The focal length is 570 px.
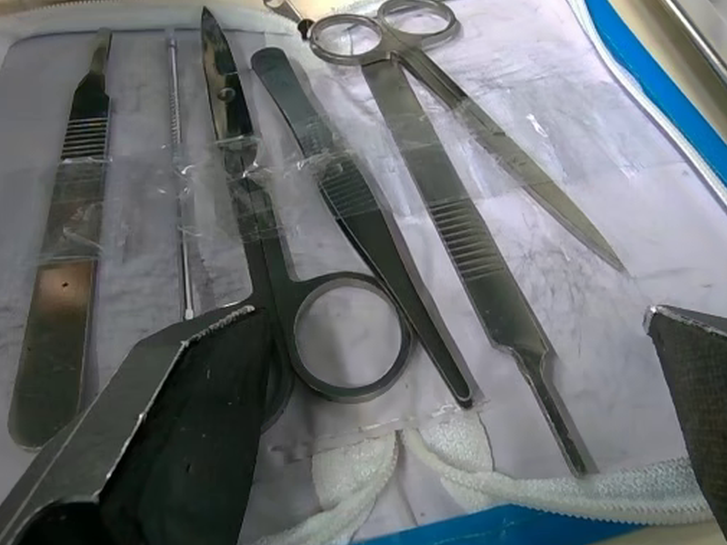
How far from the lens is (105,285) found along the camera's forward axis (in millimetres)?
118

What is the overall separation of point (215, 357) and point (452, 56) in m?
0.125

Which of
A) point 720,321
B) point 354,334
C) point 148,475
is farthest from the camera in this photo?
point 354,334

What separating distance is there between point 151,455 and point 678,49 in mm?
183

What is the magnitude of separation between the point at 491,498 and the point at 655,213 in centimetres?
7.6

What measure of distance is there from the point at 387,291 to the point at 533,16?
0.383ft

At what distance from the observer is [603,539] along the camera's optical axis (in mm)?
86

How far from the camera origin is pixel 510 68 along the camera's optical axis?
0.531ft

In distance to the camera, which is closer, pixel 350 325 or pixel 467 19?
pixel 350 325

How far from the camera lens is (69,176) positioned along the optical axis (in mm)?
137

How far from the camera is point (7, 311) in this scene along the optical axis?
4.61 inches

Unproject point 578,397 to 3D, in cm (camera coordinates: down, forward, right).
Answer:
(2.3, 9.9, 3.9)

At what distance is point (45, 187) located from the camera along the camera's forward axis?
13.7 cm

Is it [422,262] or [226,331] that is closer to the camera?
[226,331]

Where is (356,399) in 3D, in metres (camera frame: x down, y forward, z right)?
(0.023, 0.100, -0.001)

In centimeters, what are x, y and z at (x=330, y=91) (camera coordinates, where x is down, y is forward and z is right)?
(-4.9, 15.5, -0.9)

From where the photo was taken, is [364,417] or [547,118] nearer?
[364,417]

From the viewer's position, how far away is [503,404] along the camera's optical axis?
10.0 cm

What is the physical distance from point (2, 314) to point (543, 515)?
110 millimetres

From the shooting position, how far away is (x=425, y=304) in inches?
4.39

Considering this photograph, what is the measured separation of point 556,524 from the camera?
0.283ft

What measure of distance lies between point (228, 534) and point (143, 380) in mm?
28

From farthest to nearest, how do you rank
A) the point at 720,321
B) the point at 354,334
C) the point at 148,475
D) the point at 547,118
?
the point at 547,118
the point at 354,334
the point at 720,321
the point at 148,475
